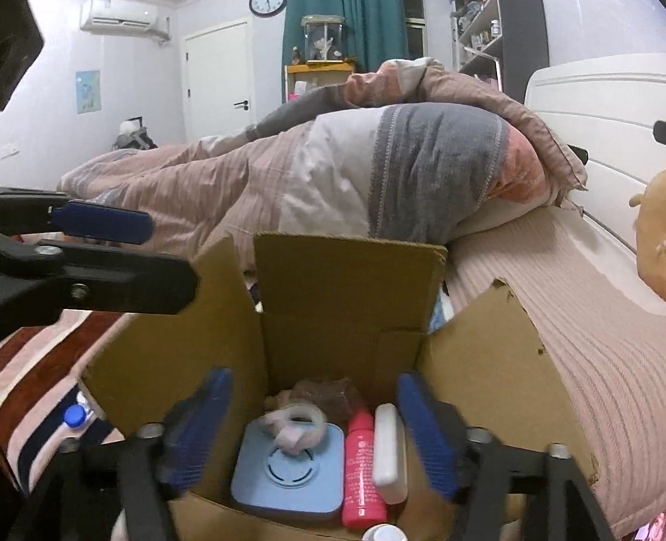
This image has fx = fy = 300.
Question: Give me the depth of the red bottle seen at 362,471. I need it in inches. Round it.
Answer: 7 in

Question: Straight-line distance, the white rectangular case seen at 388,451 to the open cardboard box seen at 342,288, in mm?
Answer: 122 mm

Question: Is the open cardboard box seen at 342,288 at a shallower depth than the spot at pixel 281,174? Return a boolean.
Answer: true

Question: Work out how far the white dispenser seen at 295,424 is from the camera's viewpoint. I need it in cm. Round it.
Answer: 21 cm

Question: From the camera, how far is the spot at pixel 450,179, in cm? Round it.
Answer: 40 cm

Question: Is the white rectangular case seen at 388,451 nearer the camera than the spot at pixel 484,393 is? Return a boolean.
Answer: false

